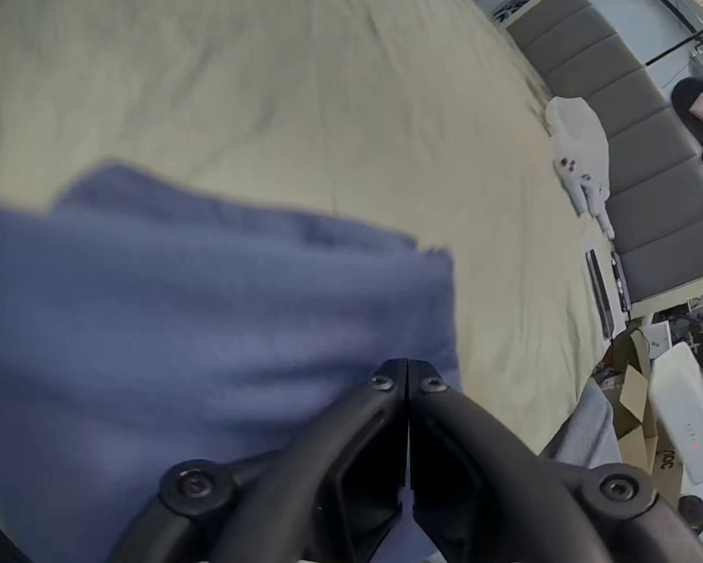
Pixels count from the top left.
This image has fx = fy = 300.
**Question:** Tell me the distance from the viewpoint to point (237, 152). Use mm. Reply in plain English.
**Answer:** The depth is 145 mm.

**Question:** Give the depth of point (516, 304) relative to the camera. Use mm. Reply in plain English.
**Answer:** Approximately 248 mm.

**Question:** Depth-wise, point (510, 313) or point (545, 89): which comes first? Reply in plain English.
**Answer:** Point (510, 313), I think.

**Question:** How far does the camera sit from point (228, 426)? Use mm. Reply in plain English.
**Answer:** I'd estimate 110 mm.

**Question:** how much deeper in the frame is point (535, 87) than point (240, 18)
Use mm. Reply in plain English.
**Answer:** About 444 mm.

